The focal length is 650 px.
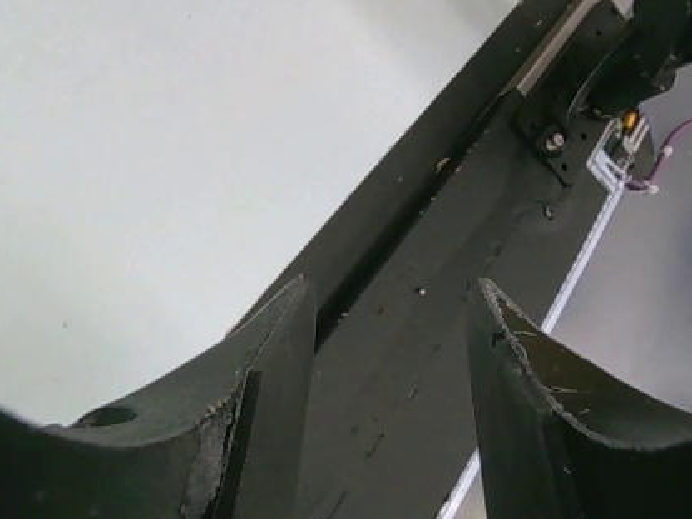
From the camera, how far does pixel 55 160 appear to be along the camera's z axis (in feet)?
1.01

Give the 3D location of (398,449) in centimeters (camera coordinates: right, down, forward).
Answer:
(3.0, 10.6, 37.0)

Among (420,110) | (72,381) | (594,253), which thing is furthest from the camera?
(594,253)

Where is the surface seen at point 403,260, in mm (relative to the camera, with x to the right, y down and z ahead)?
(35, 0, 396)

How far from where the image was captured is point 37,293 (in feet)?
0.97

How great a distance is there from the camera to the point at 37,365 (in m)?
0.29

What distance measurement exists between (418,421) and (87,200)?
21.4 cm

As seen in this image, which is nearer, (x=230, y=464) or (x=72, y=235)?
(x=230, y=464)

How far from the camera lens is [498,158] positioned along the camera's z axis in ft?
1.48

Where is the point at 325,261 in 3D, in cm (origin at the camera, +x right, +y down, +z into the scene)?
(-1.1, 0.1, 37.5)

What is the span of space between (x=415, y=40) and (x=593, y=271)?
0.716ft

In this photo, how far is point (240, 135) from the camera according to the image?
358 mm

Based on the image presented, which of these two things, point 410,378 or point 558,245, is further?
point 558,245

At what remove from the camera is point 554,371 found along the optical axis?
91 mm

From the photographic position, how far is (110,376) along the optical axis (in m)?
0.30

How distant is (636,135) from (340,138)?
11.79 inches

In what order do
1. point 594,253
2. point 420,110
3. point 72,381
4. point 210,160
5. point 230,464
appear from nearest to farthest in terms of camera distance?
1. point 230,464
2. point 72,381
3. point 210,160
4. point 420,110
5. point 594,253

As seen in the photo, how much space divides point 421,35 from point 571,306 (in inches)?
8.73

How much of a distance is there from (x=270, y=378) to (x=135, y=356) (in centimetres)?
23.1

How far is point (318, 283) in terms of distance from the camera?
370 millimetres

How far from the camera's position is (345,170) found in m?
0.39

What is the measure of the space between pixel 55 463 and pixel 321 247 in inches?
12.95
